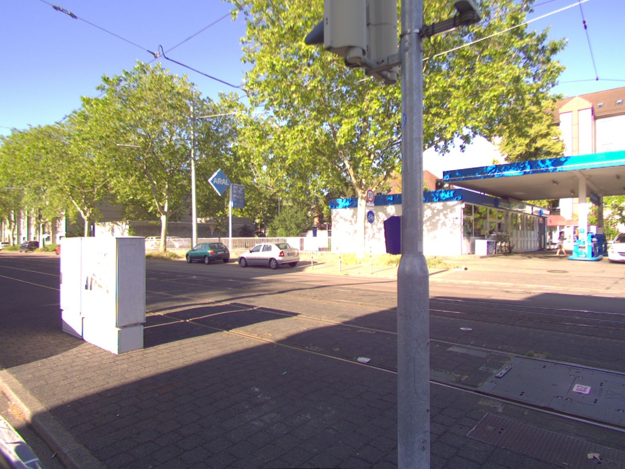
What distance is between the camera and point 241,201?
32331 millimetres

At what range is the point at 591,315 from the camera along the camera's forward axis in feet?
22.6

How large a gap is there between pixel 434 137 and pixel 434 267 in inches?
675

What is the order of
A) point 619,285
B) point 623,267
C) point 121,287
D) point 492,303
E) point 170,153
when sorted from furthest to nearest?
1. point 170,153
2. point 623,267
3. point 619,285
4. point 492,303
5. point 121,287

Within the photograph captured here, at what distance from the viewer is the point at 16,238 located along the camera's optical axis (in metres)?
78.6

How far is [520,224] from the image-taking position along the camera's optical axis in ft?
111

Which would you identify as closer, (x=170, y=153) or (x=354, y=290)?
(x=354, y=290)

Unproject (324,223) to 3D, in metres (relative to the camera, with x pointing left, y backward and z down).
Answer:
(-2.16, -72.44, -1.92)

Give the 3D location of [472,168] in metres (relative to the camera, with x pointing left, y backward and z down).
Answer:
(-9.07, -22.15, -3.61)

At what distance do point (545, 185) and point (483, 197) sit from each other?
3.86 m

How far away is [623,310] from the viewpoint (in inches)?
287

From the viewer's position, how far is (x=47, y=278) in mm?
14886

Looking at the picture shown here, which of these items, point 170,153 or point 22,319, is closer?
point 22,319

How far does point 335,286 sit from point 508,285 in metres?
6.32

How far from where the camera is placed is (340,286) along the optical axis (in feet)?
38.1

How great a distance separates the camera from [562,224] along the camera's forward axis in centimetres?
4806

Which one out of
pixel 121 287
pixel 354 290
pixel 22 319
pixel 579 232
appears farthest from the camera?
pixel 579 232

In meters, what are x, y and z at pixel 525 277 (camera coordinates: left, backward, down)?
(-8.01, -14.71, 1.57)

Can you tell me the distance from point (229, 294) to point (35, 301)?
431 cm

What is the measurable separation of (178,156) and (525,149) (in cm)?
4131

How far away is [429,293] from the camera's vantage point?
10071 mm

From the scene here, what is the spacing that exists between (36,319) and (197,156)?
31.7m
